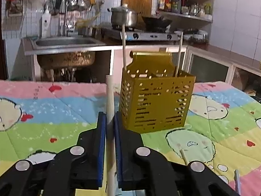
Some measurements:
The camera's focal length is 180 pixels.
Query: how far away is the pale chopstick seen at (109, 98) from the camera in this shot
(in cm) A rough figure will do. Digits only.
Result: 13
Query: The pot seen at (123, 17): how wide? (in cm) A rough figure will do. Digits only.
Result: 23
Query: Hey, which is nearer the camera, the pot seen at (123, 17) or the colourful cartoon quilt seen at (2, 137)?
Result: colourful cartoon quilt
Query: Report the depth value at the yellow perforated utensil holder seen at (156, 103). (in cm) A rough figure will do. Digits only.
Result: 35
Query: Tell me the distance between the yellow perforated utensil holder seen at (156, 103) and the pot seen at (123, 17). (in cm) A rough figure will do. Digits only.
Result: 122
